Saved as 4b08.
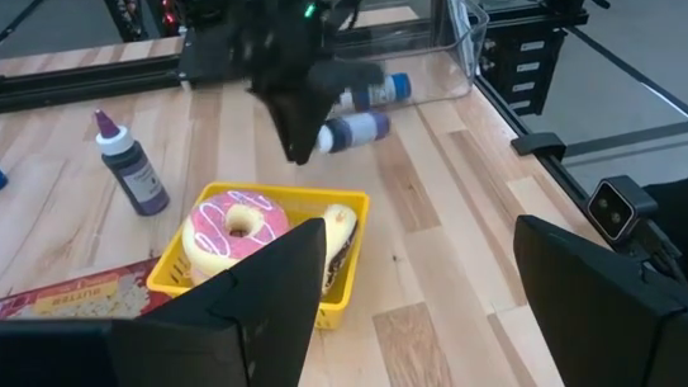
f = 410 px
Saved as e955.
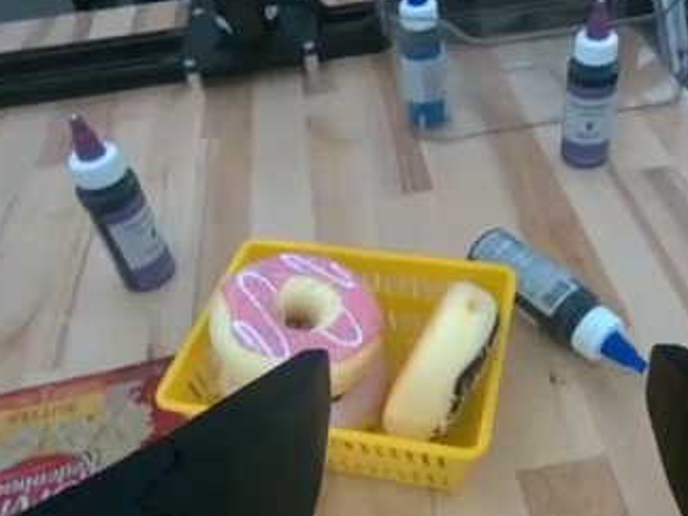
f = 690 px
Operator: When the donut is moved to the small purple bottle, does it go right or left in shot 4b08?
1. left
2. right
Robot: 1.
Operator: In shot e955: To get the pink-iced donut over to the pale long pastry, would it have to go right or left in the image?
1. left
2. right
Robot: 2.
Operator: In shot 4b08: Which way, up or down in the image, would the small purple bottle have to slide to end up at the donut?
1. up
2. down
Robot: 2.
